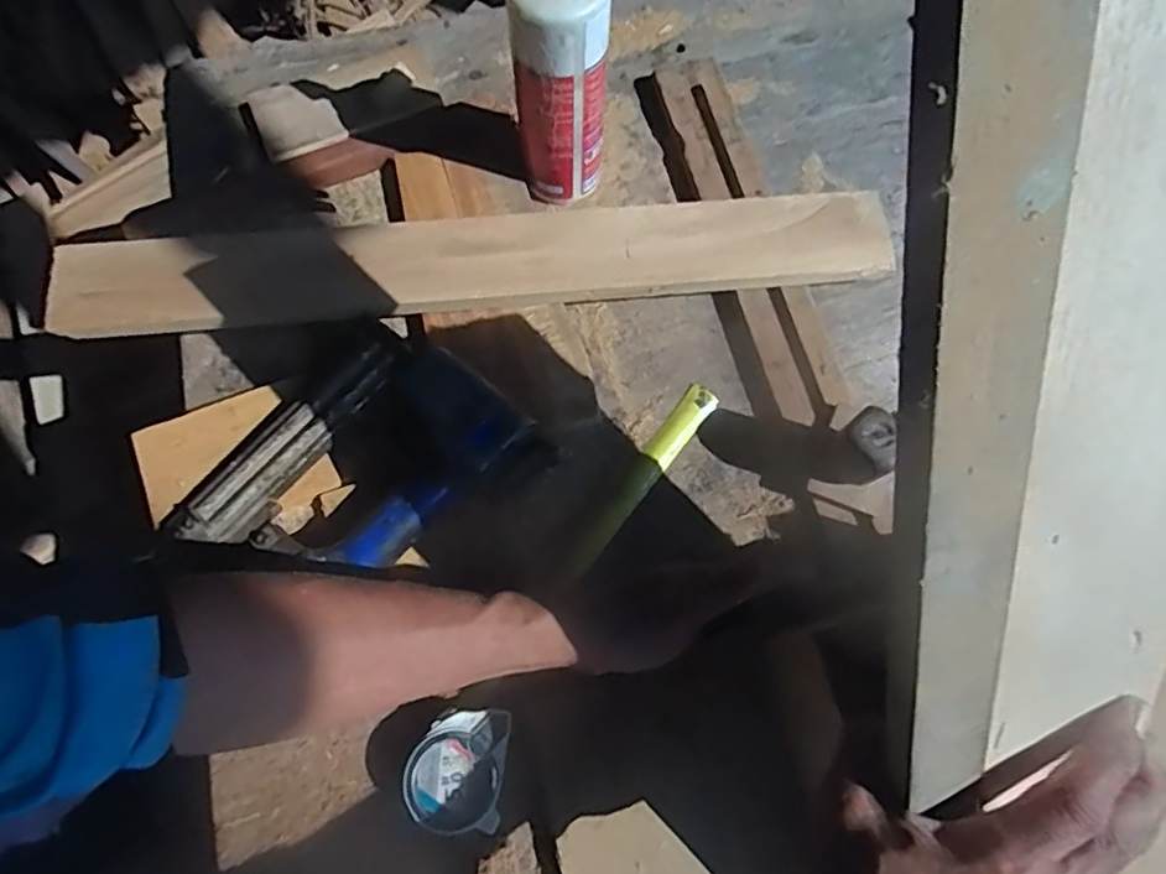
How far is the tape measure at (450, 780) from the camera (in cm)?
43.1
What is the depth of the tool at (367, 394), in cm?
47.2
